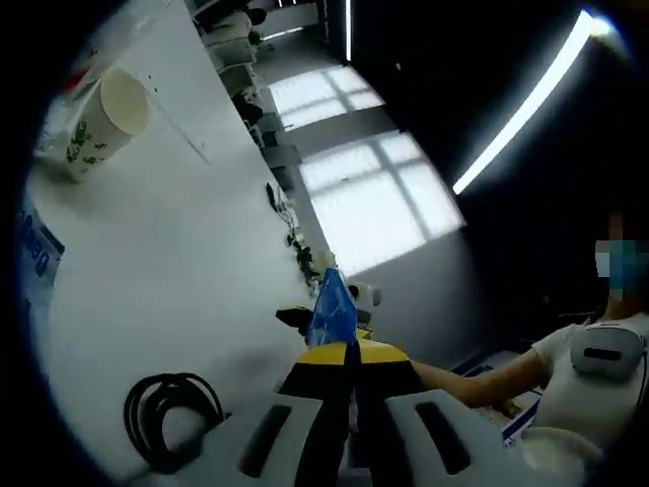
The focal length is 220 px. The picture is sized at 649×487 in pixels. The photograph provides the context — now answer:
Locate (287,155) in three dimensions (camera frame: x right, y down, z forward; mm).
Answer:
(-586, -955, 1954)

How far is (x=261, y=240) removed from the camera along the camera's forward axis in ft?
2.03

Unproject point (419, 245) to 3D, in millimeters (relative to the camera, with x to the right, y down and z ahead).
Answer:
(921, -74, 2589)

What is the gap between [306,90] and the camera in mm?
3080

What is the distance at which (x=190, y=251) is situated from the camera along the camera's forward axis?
9.65 inches

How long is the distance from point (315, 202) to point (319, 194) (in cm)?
12.1

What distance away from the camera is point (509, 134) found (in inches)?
46.82

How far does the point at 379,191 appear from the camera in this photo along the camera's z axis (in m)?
2.69

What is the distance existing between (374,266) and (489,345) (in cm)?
218.3

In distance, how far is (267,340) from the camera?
38.2 cm

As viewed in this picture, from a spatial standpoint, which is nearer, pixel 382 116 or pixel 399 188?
pixel 399 188

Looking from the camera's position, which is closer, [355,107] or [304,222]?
[304,222]

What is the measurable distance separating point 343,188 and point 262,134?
1279 millimetres

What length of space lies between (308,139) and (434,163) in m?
1.88

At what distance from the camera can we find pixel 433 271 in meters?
2.55

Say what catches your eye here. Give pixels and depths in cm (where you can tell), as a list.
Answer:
- white table [172, 274]: 19.2 cm
- blue plastic pack [332, 307]
- paper cup [101, 122]

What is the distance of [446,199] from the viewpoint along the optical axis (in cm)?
272.2

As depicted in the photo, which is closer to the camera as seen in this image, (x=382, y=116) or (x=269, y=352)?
(x=269, y=352)
